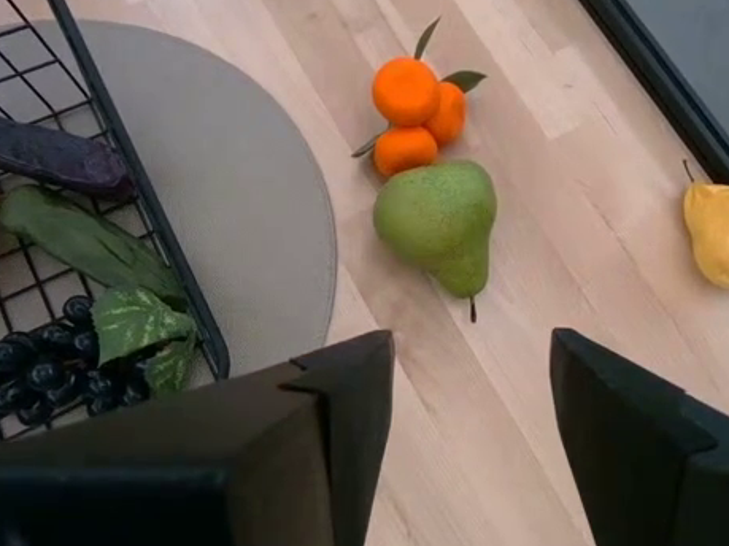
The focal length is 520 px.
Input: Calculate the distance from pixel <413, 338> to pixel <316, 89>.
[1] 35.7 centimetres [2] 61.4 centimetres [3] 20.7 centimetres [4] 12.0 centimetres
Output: [3] 20.7 centimetres
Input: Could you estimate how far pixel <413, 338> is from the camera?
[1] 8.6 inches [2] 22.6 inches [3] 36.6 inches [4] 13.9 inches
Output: [4] 13.9 inches
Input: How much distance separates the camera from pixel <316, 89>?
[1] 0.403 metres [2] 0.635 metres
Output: [1] 0.403 metres
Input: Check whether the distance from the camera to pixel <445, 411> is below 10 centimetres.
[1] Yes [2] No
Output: [2] No
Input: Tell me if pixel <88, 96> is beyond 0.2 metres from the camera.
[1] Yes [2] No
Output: [1] Yes
